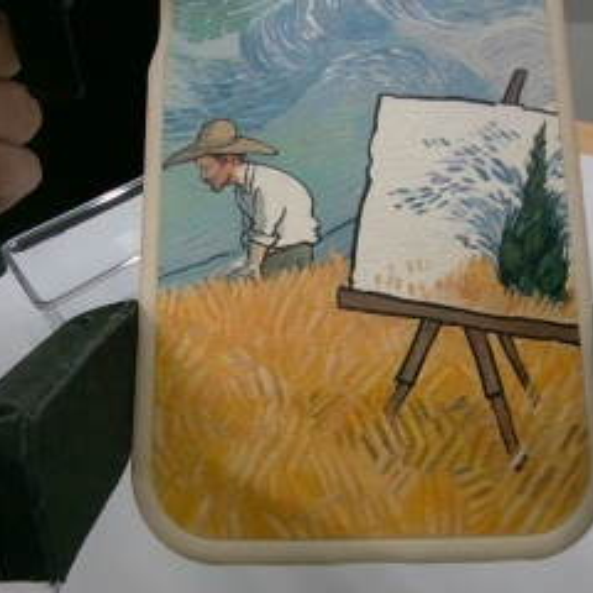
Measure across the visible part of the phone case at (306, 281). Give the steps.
Real span ≈ 7.1 cm
Edge pixels: (142, 281), (589, 281)
Span in pixels = 589 - 142 = 447 px
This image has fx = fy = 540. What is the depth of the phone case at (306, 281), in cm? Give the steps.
Distance from the camera = focal length × real span / span in pixels = 540 × 7.1 / 447 = 8.6 cm
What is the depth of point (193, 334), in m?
0.084
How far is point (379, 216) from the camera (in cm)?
8.6
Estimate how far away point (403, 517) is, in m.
0.081
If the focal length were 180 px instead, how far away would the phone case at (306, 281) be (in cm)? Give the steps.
Distance from the camera = focal length × real span / span in pixels = 180 × 7.1 / 447 = 2.9 cm
